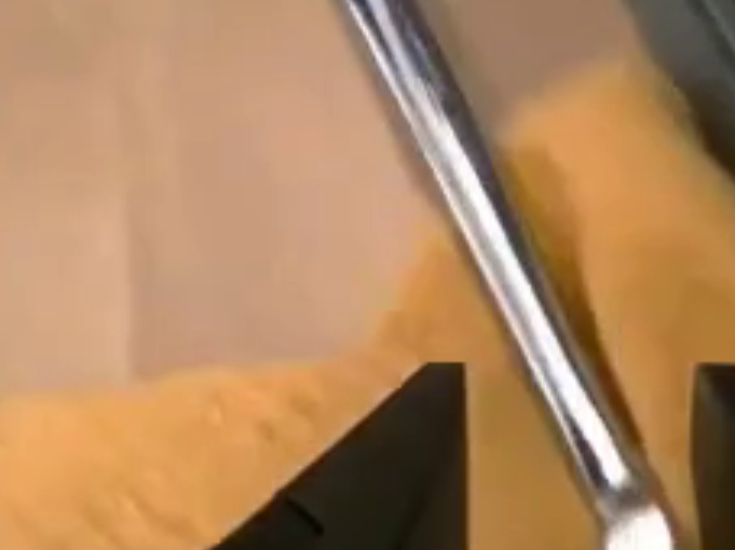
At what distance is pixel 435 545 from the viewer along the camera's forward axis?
8.4cm

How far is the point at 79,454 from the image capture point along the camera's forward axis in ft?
0.546

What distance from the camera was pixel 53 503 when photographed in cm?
16.3

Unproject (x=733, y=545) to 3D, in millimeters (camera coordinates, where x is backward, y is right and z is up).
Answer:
(-88, 32, -23)

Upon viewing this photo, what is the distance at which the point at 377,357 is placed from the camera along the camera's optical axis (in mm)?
175

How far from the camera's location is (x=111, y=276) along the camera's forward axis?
179 mm

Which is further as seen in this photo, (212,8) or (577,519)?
(212,8)

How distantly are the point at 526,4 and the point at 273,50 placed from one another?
0.048 meters

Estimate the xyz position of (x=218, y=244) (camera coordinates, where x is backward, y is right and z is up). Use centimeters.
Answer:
(-18.1, -2.5, 0.5)

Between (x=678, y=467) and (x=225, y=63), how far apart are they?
104 millimetres

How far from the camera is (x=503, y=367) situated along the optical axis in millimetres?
168

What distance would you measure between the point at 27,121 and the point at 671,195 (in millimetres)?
109

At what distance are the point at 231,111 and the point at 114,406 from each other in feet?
0.178

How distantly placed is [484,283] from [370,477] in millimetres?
95

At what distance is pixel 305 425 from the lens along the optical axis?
168mm

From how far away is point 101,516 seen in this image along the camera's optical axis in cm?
16.2

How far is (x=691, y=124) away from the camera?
16.5 cm

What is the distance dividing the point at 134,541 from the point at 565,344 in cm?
7.0

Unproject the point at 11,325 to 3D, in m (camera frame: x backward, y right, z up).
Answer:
(-0.177, -0.057, -0.008)
